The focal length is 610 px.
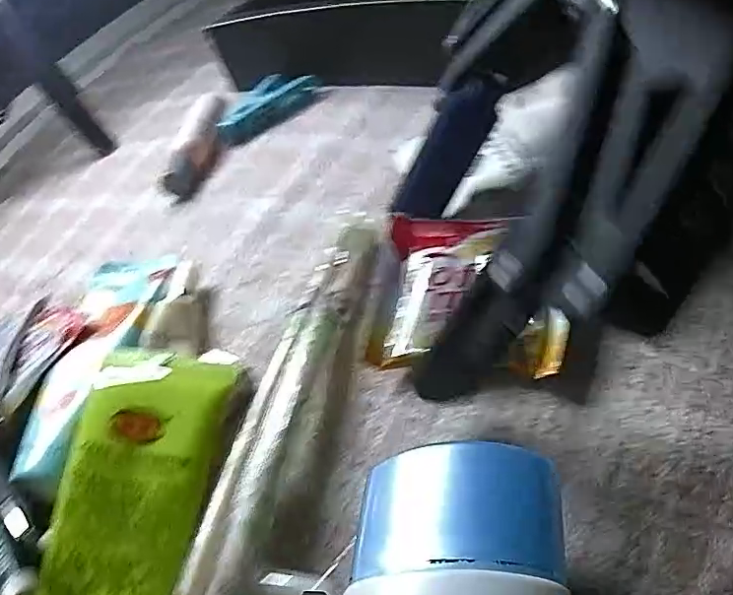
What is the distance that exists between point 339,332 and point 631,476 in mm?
91

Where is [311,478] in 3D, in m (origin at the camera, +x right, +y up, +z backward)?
(-0.015, -0.046, -0.151)

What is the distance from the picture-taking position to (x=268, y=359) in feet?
0.593

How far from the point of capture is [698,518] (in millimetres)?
119

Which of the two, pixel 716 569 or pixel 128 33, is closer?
pixel 716 569

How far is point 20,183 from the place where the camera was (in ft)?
1.161

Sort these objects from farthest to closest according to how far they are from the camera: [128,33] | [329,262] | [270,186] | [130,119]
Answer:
[128,33]
[130,119]
[270,186]
[329,262]

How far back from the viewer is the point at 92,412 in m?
0.149

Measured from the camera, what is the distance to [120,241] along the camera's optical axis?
256 millimetres

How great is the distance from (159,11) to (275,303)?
0.479 m

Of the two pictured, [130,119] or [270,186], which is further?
[130,119]

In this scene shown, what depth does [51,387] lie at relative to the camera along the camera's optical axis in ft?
0.565

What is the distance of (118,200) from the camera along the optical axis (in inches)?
11.18

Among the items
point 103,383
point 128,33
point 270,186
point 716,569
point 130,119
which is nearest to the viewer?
point 716,569

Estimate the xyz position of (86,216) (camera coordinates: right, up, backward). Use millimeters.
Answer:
(-141, 48, -285)

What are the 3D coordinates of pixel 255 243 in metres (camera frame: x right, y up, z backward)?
(-0.041, 0.021, -0.224)

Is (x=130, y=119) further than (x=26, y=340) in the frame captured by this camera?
Yes

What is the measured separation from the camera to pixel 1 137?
420 millimetres

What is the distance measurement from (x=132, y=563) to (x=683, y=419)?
140 millimetres

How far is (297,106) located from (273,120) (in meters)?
0.014

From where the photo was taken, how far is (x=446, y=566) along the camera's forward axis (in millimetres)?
88

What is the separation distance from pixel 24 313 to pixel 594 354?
21.4cm

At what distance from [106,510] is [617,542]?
0.402 ft
